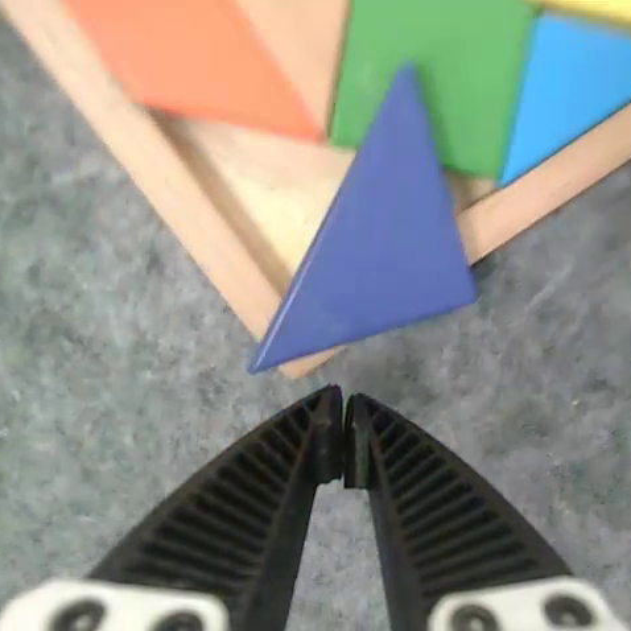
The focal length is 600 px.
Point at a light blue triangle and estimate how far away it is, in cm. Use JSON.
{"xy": [588, 77], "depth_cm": 12.3}
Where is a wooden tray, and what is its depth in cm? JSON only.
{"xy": [140, 144], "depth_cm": 11.9}
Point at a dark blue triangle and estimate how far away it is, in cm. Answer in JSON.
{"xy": [376, 250], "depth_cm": 11.9}
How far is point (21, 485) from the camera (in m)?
0.138
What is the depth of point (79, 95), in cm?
11.6
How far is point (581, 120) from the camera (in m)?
0.124
